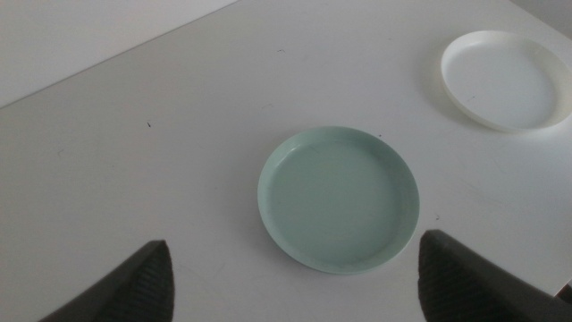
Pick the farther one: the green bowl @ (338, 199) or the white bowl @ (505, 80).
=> white bowl
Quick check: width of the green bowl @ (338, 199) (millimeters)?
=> 189
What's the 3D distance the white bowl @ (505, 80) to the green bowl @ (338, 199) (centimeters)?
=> 33.7
